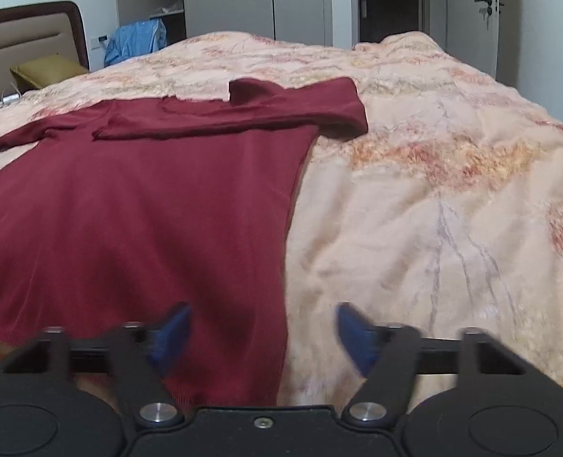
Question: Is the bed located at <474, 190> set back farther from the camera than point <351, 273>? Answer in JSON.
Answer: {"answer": true}

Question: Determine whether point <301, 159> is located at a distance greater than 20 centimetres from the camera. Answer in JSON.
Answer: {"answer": true}

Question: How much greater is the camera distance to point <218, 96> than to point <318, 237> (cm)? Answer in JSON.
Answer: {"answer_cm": 36.1}

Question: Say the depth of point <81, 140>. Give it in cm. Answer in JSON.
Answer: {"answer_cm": 41.3}

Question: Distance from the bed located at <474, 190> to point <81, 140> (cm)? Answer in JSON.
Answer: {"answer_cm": 46.2}

